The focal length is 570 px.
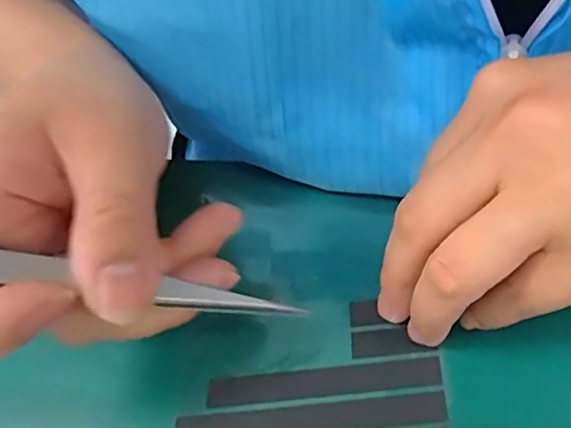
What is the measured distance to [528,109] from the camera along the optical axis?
0.140 metres

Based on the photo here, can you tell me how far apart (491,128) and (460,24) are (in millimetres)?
45

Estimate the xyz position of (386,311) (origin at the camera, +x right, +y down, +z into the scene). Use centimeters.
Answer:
(3.7, 3.5, 20.4)

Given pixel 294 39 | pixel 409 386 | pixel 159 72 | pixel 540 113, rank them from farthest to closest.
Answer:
pixel 159 72, pixel 294 39, pixel 409 386, pixel 540 113

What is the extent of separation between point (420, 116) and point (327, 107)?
0.120ft

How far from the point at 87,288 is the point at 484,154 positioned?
11.3 cm

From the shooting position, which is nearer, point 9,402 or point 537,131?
point 537,131

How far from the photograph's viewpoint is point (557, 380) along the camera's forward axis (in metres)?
0.185

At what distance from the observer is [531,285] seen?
0.156 m

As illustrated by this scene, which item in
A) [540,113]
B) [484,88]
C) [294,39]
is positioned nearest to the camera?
[540,113]

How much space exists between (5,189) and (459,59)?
147mm

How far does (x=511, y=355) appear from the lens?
0.192 metres

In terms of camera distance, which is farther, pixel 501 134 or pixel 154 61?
pixel 154 61

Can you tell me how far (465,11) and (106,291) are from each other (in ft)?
0.430

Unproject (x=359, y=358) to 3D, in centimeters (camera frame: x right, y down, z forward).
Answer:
(2.7, 5.1, 20.2)

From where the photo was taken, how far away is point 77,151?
178 millimetres

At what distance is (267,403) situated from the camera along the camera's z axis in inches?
7.91

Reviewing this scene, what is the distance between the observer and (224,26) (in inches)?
8.67

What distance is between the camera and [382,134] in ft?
0.721

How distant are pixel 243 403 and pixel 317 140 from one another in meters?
0.101

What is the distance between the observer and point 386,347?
0.202m

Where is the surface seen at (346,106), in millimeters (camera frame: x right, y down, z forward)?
(24, -42, 220)

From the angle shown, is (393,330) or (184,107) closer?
(393,330)
